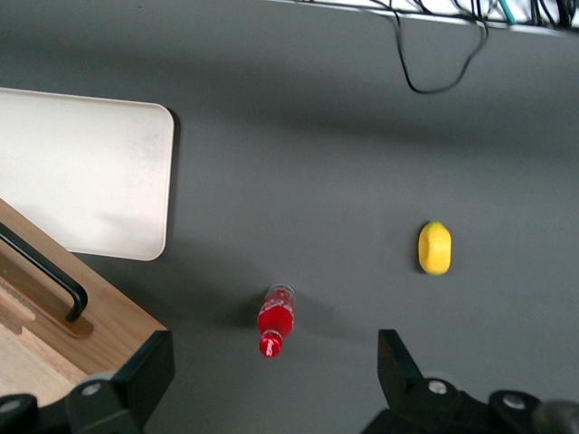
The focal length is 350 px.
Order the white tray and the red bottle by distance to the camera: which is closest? the red bottle
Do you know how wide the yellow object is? approx. 5.0 centimetres
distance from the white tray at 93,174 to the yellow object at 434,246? approx. 58.7 centimetres
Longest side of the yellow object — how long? approx. 8.5 centimetres
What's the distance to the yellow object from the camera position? approx. 55.0 centimetres
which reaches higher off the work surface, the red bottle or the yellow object the red bottle
